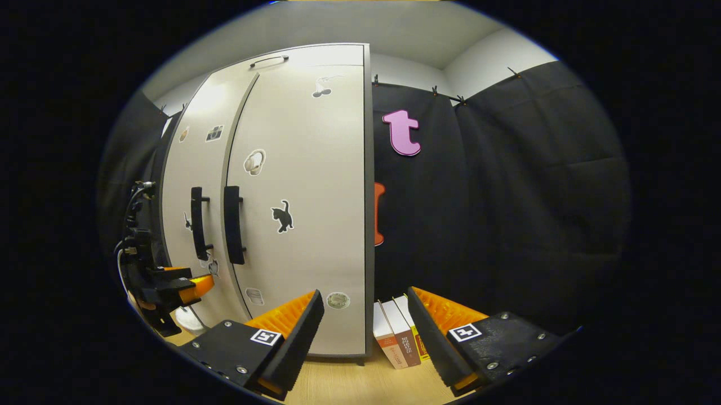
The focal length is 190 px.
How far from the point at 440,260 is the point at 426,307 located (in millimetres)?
829

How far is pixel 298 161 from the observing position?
0.905ft

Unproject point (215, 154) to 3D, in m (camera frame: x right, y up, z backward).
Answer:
(-0.281, 0.114, -0.244)

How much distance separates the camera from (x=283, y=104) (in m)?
0.273

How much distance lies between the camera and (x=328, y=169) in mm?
284

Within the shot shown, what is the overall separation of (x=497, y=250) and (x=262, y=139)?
3.397 feet

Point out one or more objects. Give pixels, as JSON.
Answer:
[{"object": "wooden floor", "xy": [360, 382]}]

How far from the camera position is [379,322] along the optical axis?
0.362 metres

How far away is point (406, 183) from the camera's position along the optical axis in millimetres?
793

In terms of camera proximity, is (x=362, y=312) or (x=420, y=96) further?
(x=420, y=96)

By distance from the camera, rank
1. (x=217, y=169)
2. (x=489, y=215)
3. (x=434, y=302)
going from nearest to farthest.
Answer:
1. (x=434, y=302)
2. (x=217, y=169)
3. (x=489, y=215)

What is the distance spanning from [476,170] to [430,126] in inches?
14.84

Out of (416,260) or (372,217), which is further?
(416,260)

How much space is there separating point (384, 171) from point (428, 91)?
0.807 meters

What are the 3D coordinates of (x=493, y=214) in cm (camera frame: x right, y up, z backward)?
(67.6, -4.4, -73.2)

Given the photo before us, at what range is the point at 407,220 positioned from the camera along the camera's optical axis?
78.7 cm

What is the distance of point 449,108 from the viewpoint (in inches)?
35.66

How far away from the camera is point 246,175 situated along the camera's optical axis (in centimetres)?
25.9
